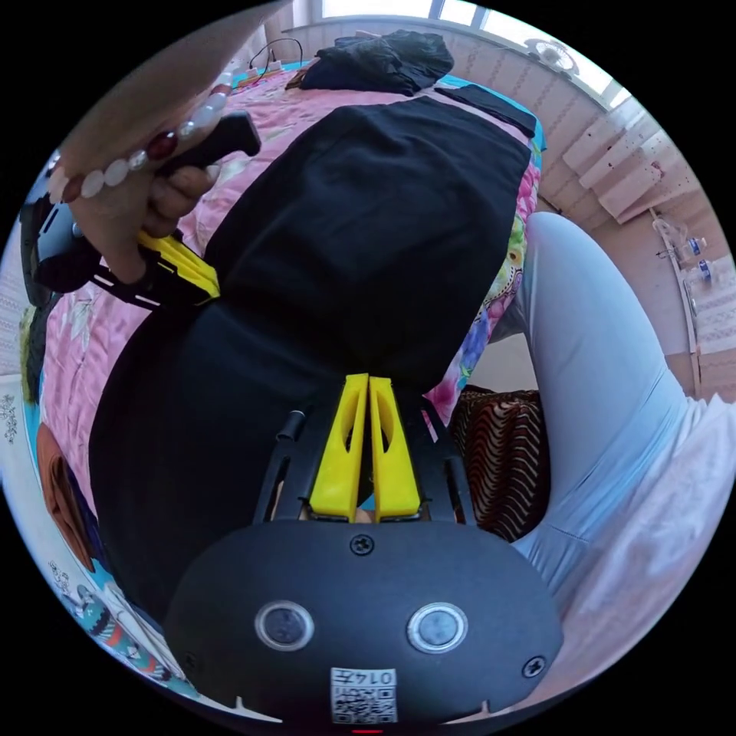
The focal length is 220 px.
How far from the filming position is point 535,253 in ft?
0.731

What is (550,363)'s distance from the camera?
0.212 m

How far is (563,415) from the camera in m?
0.185

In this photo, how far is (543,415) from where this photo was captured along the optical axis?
225 millimetres

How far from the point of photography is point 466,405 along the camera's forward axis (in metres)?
0.396

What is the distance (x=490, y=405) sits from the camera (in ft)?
1.027

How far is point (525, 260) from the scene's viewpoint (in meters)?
0.236
